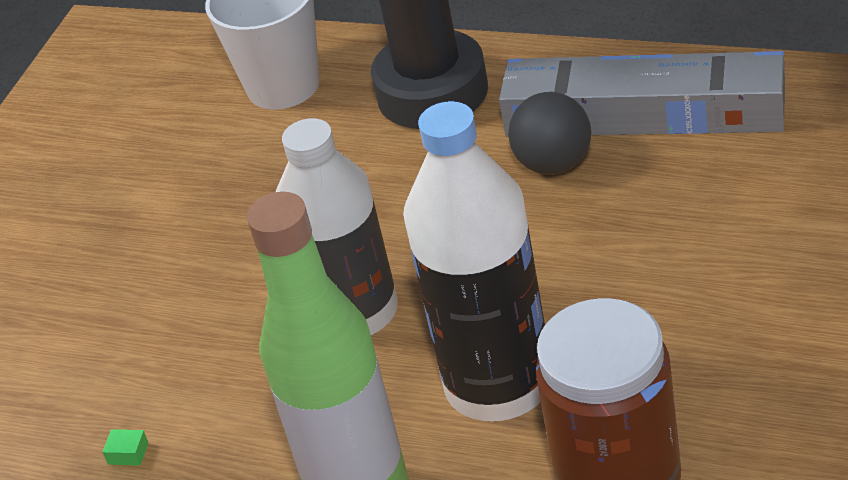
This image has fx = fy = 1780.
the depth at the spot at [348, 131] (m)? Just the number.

1.30

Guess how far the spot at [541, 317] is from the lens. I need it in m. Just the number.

1.05

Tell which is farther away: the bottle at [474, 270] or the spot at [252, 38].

spot at [252, 38]

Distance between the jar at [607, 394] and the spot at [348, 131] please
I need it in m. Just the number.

0.43

